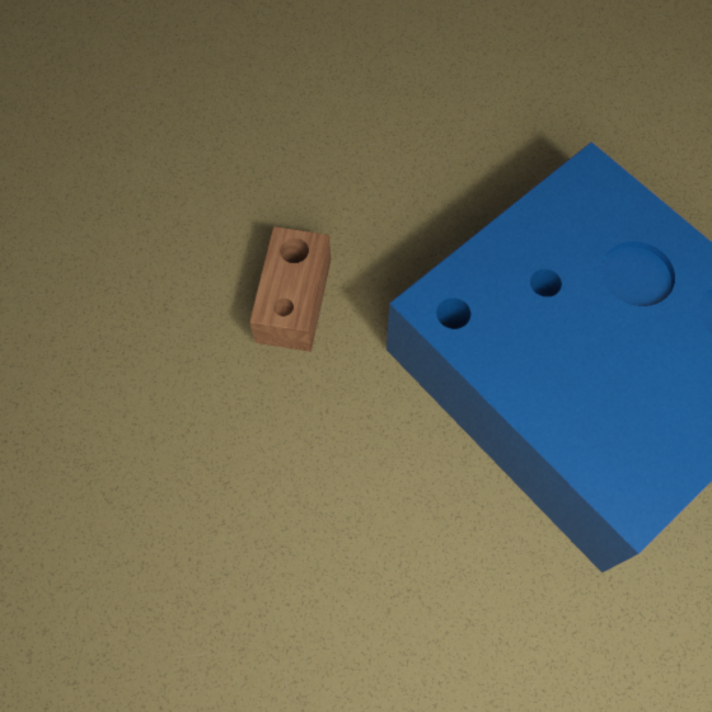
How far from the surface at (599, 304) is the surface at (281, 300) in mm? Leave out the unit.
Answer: 180
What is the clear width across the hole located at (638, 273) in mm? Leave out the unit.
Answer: 40
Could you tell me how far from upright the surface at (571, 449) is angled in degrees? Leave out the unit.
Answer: 90
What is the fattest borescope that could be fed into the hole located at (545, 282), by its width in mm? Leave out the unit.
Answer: 17
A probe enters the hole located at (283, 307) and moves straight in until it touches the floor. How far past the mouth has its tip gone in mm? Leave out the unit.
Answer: 10
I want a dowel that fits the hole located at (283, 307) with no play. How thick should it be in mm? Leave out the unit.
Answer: 12
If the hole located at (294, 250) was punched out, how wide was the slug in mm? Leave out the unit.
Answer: 17
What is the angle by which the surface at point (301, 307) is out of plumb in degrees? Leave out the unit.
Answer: 90
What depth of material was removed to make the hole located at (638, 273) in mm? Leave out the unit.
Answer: 6
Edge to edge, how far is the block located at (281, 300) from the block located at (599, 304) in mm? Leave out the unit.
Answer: 45
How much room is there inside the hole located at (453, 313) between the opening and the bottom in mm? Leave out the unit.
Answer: 31
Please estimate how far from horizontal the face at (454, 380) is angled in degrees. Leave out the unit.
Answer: 90
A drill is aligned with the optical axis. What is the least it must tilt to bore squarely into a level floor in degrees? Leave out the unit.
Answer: 22
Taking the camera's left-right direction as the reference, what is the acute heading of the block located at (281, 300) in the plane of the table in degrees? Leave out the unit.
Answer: 80
